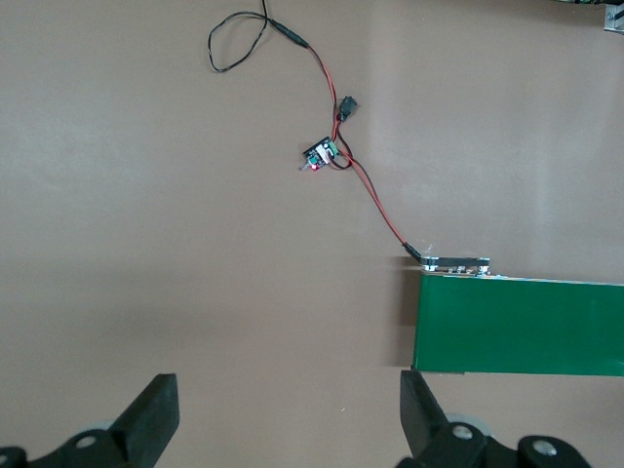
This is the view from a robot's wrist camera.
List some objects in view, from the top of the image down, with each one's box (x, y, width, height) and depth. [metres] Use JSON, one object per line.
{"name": "small circuit board", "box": [300, 136, 39, 36], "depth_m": 0.597}
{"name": "green box", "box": [413, 272, 211, 104], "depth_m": 0.576}

